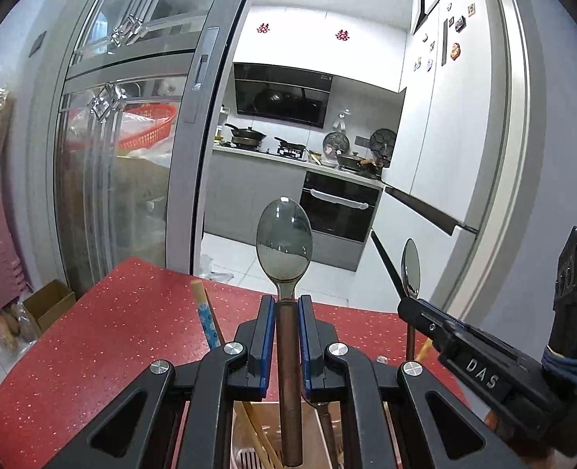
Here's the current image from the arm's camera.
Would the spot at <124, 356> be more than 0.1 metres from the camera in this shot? yep
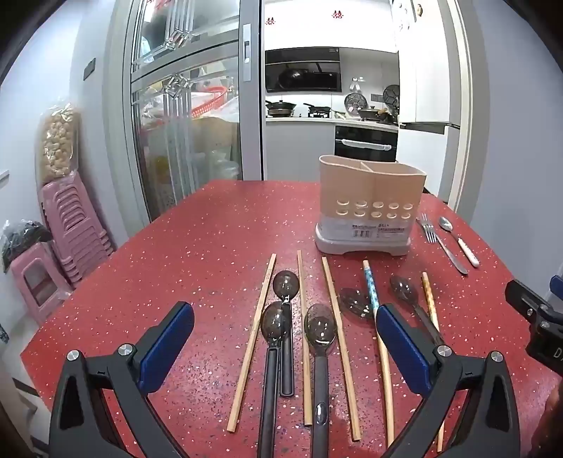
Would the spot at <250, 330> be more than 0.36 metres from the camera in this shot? nope
